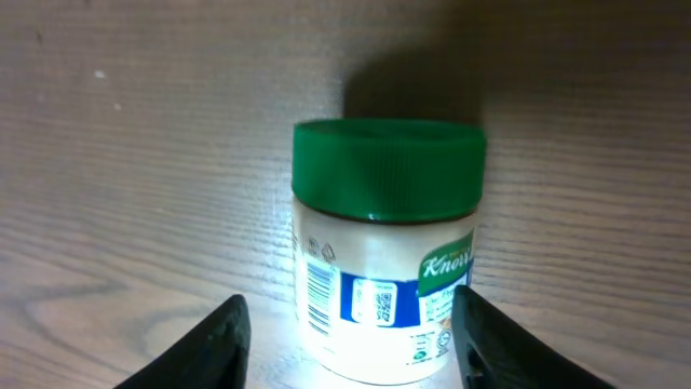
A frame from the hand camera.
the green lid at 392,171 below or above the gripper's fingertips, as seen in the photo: above
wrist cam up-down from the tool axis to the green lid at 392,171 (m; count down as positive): -0.037
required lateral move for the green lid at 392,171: right
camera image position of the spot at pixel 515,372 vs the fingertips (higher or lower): lower
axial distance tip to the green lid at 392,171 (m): 0.017
